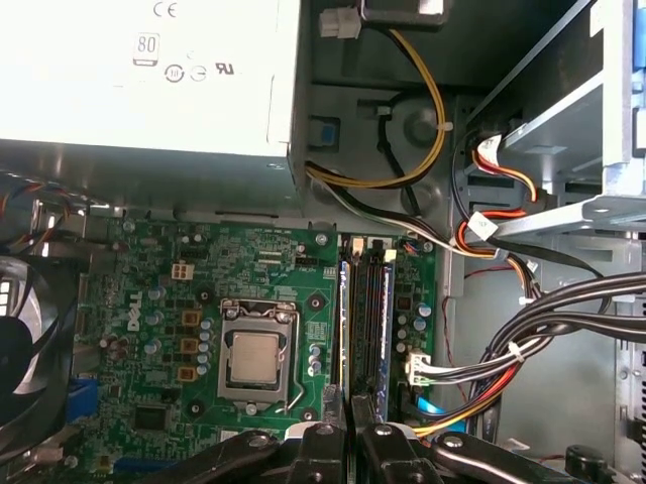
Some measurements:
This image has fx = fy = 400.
Prompt: Toward the black fan: must the motherboard seen at (x=212, y=318) shift left or right in the frame?
[a] right
[b] left
Response: [b] left

Prompt: Is the CPU socket narrow enough to fit between fingers with a 0.1 meters opening?
[a] Yes
[b] No
Response: [a] Yes

Prompt: In image coordinates, is the CPU socket located right or left of the black fan?
[a] right
[b] left
Response: [a] right

